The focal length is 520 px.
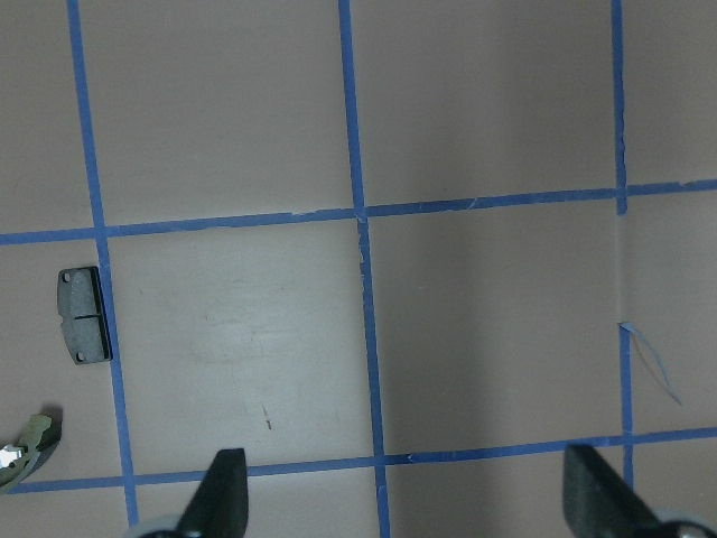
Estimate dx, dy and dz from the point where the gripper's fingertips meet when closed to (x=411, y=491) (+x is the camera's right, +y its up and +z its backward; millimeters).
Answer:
(35, -158, -342)

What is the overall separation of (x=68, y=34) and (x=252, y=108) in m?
0.173

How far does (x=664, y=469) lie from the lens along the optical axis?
0.506m

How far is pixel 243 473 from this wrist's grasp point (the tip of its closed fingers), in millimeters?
48

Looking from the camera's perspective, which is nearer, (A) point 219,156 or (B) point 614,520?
(B) point 614,520

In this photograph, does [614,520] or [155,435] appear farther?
[155,435]

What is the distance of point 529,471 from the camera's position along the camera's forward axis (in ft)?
1.650

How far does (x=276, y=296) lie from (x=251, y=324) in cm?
3.5

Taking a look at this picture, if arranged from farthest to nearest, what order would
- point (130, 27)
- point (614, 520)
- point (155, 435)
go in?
point (155, 435) → point (130, 27) → point (614, 520)

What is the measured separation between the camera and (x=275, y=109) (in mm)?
466

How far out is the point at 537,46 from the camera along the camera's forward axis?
465mm

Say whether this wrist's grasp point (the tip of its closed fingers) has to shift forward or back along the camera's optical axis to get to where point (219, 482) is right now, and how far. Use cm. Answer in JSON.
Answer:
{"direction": "back", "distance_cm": 3.6}

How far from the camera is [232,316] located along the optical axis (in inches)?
19.03

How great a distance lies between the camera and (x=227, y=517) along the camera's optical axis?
0.412ft

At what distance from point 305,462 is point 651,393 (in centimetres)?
33.9

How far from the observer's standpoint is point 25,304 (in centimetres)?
47.8

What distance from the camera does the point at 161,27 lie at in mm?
458

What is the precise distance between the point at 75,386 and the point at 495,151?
448 mm

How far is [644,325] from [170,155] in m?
0.469

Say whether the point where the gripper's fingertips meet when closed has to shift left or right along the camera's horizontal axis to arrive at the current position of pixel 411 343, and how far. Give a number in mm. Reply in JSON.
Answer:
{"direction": "right", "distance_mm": 34}

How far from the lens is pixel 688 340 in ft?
1.620

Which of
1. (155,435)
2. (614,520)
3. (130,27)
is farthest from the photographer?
(155,435)

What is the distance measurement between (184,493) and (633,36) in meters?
0.597

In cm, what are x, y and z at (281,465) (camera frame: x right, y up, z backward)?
(-7.8, -18.9, -49.6)

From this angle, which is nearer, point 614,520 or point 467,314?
point 614,520

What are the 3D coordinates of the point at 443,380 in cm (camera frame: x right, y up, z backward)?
(7.6, -10.7, -49.3)

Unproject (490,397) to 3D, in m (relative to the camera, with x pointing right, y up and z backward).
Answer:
(0.121, -0.124, -0.495)
